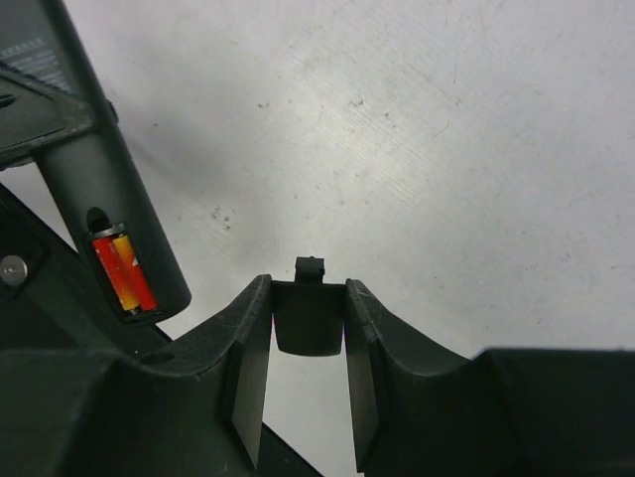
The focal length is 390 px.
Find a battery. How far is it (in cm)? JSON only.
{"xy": [122, 242], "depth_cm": 20.4}
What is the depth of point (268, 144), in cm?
33.4
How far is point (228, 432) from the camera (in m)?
0.083
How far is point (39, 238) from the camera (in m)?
0.368
